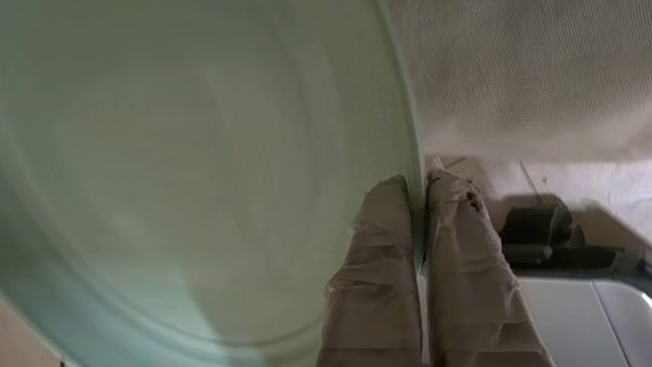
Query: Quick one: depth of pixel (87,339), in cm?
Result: 20.6
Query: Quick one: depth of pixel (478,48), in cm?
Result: 18.4
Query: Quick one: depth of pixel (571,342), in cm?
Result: 40.4
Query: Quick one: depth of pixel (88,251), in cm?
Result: 21.5
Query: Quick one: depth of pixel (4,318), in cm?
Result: 152.0
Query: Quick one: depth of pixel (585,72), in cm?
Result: 16.9
